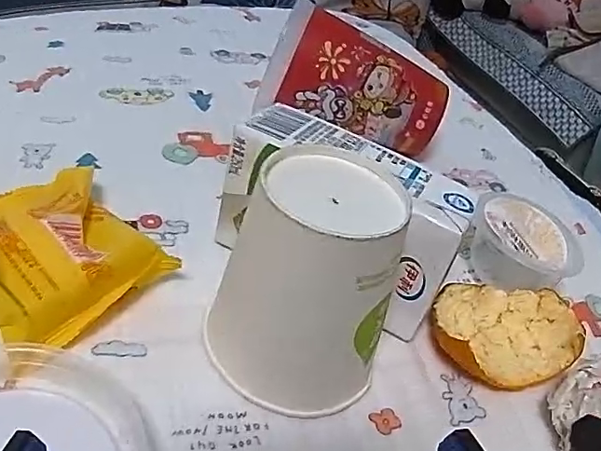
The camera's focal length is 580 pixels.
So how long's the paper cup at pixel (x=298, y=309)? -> 10.0 cm
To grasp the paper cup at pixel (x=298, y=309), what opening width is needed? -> 5.7 cm
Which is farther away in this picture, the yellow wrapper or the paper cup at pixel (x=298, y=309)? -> the yellow wrapper
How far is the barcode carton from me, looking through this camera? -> 22.5 cm
